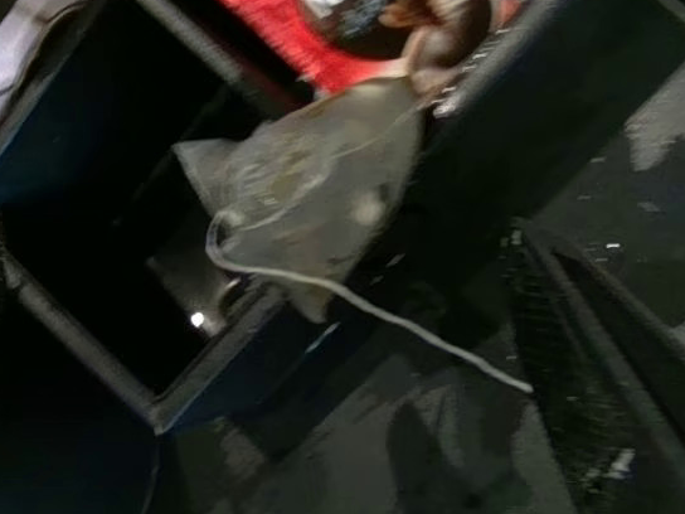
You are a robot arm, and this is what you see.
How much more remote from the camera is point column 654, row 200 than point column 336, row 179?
Approx. 7.1 cm
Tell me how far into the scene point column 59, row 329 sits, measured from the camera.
Approx. 21.0 cm
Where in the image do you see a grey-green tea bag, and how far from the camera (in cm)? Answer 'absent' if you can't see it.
column 316, row 179, 16.5 cm
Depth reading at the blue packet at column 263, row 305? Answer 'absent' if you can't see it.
absent
